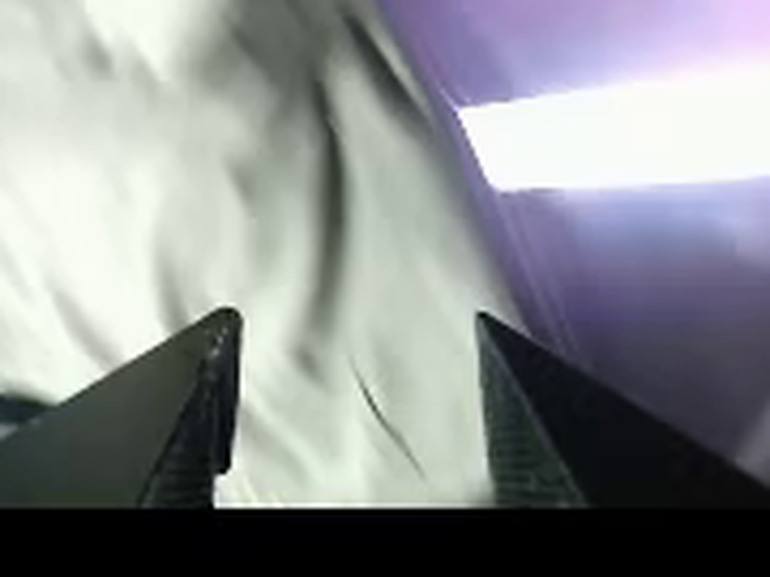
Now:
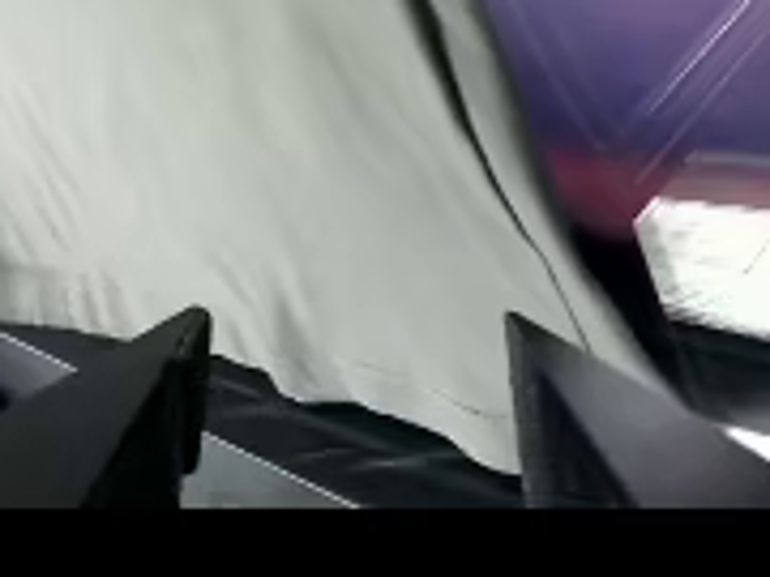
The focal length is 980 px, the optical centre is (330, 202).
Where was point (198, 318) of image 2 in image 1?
on the gripper
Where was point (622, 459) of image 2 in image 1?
on the gripper
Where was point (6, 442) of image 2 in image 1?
on the gripper
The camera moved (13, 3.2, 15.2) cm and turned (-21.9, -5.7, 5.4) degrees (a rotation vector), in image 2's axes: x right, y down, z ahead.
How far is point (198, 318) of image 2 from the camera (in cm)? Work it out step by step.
Same point in image 1: it moves with the camera, so can't triangulate
Depth by eye ≈ 16.1 cm
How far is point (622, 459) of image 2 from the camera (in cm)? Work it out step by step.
Same point in image 1: it moves with the camera, so can't triangulate
Depth by eye ≈ 11.2 cm
